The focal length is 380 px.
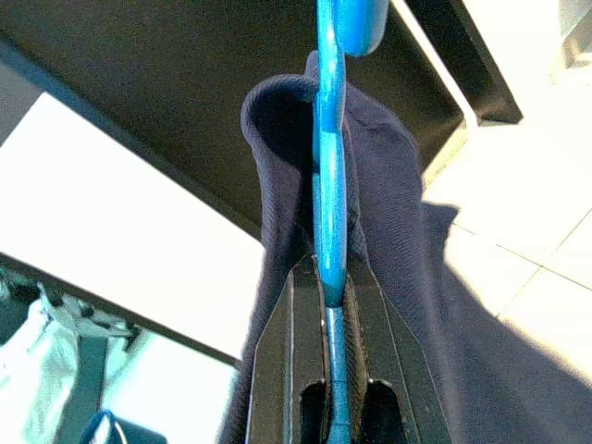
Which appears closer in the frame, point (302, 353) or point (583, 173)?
point (302, 353)

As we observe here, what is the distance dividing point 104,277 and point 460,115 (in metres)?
1.150

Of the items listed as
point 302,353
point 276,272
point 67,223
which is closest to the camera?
point 302,353

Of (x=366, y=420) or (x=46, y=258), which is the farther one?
(x=46, y=258)

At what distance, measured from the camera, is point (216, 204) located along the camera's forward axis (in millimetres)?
909

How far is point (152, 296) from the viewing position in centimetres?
89.2

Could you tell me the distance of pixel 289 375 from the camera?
65mm

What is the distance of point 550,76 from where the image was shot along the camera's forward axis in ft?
3.818

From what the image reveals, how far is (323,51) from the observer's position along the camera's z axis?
8.3 cm

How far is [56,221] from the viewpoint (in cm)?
78.8

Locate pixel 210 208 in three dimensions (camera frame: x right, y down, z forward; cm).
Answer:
(-20.3, -1.5, 89.9)

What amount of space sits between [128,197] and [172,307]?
28.9cm

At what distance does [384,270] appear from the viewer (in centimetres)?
11.6

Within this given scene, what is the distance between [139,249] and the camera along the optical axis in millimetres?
855

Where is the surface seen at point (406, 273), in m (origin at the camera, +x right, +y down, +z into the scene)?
(0.035, 0.018, 0.116)

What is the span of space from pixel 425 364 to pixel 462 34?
1.161 meters

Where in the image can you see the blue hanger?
(329, 185)
